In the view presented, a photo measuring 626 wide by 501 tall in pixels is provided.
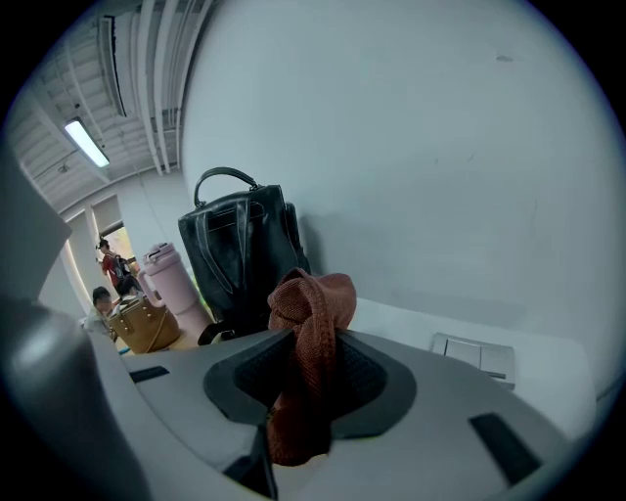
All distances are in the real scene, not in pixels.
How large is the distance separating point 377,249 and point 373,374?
247 mm

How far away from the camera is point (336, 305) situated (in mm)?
104

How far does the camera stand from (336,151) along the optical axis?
25.0cm

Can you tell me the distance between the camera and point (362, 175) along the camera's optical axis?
0.238 m

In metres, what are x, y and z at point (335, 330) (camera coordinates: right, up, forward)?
(0.015, -0.052, 0.092)

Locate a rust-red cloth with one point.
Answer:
[311, 333]

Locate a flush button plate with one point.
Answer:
(475, 356)

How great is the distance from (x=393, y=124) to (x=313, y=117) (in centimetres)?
17.0

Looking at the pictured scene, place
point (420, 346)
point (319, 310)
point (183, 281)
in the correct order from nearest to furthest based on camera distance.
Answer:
point (319, 310)
point (420, 346)
point (183, 281)

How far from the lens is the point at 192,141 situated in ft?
3.661

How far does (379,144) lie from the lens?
195 millimetres

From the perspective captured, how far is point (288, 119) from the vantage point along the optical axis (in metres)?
0.286

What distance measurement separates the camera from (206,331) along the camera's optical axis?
11.08 inches

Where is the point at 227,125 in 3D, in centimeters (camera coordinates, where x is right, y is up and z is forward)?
(-38.5, 57.2, 48.7)

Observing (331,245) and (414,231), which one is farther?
(331,245)

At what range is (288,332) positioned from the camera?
0.096 meters

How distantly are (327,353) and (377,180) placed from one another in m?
0.254

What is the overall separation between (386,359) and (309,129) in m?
0.382

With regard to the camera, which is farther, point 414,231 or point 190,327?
point 190,327
